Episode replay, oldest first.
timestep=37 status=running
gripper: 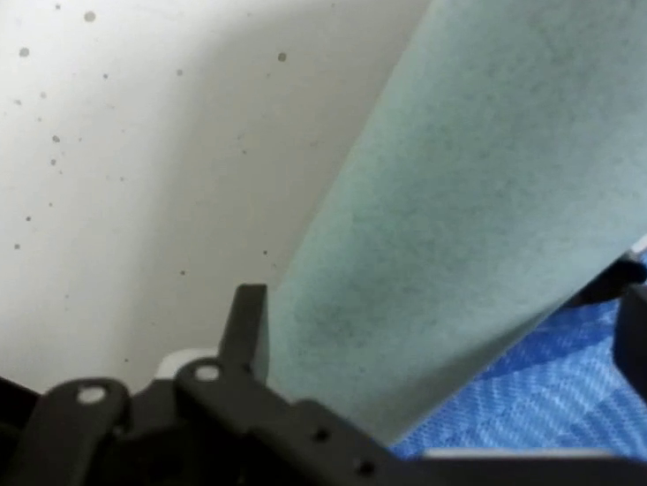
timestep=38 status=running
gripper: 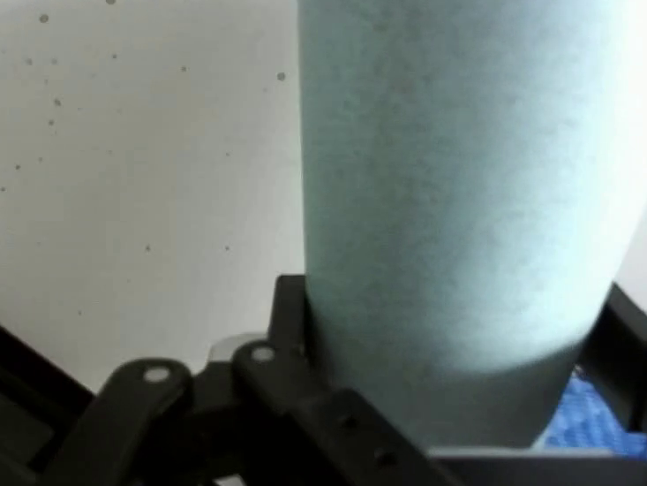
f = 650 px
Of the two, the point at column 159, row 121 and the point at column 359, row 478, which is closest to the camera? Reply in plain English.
Comparing the point at column 159, row 121 and the point at column 359, row 478, the smaller distance from the camera belongs to the point at column 359, row 478.
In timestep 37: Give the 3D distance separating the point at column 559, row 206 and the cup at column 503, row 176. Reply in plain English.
A straight line from the point at column 559, row 206 to the cup at column 503, row 176 would be 0.6 in long.
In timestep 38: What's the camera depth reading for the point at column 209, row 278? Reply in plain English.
The camera depth at the point at column 209, row 278 is 9.3 in.
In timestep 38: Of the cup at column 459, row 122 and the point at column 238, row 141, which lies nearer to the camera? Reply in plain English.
From the camera's viewpoint, the closer of the cup at column 459, row 122 and the point at column 238, row 141 is the cup at column 459, row 122.
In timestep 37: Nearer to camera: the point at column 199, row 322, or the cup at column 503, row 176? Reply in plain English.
Comparing how far the point at column 199, row 322 and the cup at column 503, row 176 are from the camera, the nearer is the cup at column 503, row 176.
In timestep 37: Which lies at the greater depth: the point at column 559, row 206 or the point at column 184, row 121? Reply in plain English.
Given the point at column 559, row 206 and the point at column 184, row 121, the farther one from the lens is the point at column 184, row 121.
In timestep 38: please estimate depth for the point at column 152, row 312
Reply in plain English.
The camera depth at the point at column 152, row 312 is 9.4 in.
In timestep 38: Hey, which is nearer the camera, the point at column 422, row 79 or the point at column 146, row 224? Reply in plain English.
Weighing the point at column 422, row 79 against the point at column 146, row 224 for camera distance, the nearer is the point at column 422, row 79.
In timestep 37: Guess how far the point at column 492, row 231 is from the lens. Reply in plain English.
The depth of the point at column 492, row 231 is 5.8 in.
